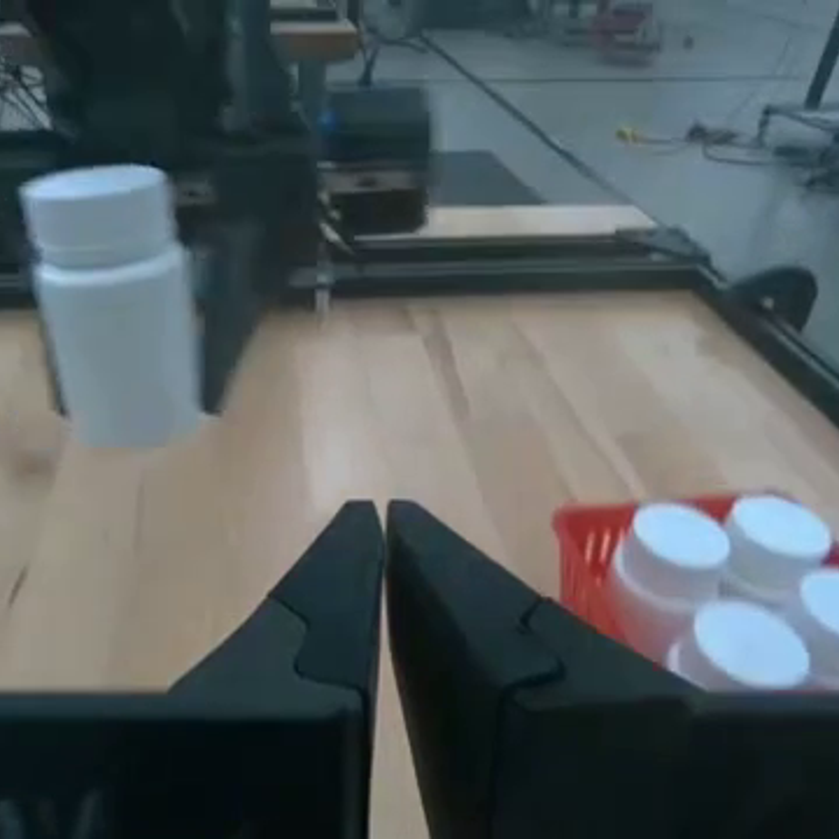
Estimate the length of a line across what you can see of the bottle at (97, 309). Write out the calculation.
Physical size ≈ 4.1 cm
Edges: (42, 319), (189, 295)
Apparent size = √((189 - 42)² + (319 - 295)²) = 149 px
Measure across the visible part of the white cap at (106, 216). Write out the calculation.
Physical size ≈ 3.8 cm
Edges: (27, 224), (173, 210)
Apparent size = √((173 - 27)² + (224 - 210)²) = 147 px
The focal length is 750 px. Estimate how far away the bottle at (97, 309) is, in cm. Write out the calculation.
Depth = focal length × physical size / apparent size = 750 × 4.1 / 149 = 20.6 cm
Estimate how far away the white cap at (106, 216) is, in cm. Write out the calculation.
Depth = focal length × physical size / apparent size = 750 × 3.8 / 147 = 19.4 cm
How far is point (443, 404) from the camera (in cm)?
49.0
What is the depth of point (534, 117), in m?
4.025
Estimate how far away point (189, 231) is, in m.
0.252
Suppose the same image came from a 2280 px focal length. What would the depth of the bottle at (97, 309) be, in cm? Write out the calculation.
Depth = focal length × physical size / apparent size = 2280 × 4.1 / 149 = 62.7 cm
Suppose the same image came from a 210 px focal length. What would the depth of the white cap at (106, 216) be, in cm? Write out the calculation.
Depth = focal length × physical size / apparent size = 210 × 3.8 / 147 = 5.4 cm
